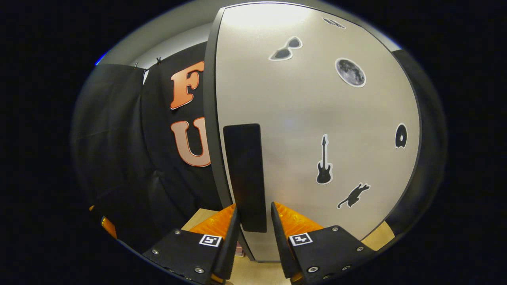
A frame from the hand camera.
Teleop here, how wide is the dark handle seen at 245,174 so I can set the jaws, in centimetres? -> Approximately 3.1 cm
What's the range from the camera to the dark handle seen at 245,174, in centimetres? -> Approximately 11.2 cm
